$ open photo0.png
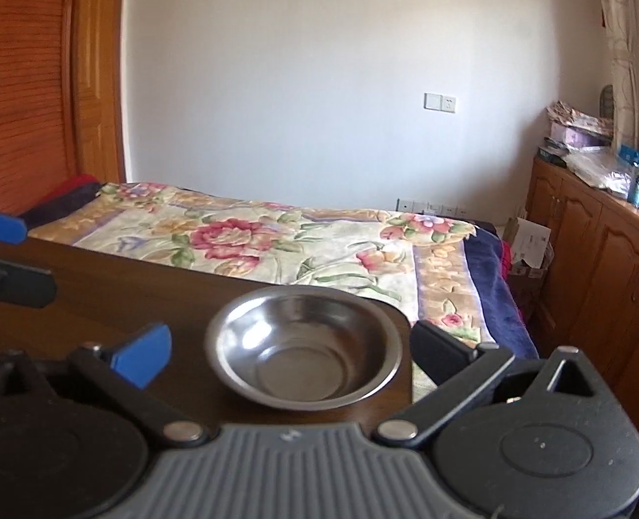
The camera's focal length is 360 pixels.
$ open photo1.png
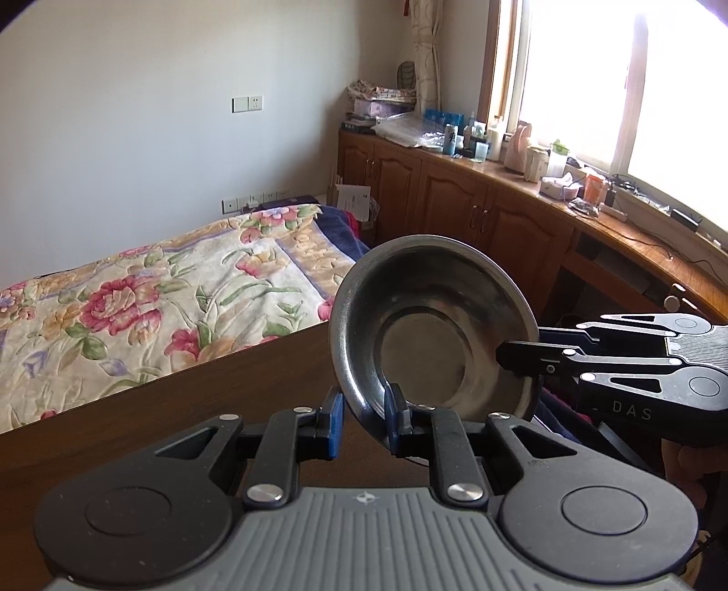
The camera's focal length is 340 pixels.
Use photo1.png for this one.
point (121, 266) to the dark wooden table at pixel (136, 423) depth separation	0.672m
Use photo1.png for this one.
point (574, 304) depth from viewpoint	1.236m
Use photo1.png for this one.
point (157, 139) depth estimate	1.341m
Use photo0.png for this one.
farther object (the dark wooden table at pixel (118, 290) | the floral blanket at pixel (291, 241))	the floral blanket
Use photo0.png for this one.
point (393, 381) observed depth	0.257m
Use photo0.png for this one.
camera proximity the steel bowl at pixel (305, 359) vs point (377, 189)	the steel bowl at pixel (305, 359)
